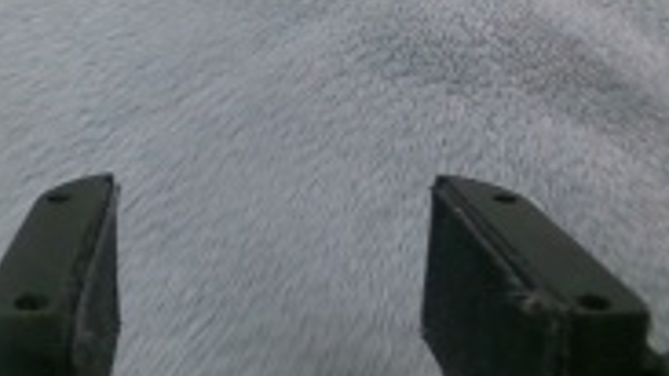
Find the distance between the surface at (224, 275) and the surface at (148, 114). [centimetres] Tell me briefly. About 4.4 cm.
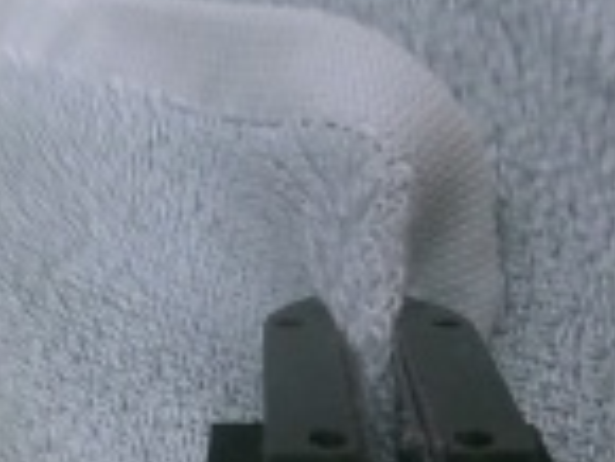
Find the distance between the surface at (48, 10) and the surface at (413, 353). [centimetres] Tell me briefly. About 10.7 cm.
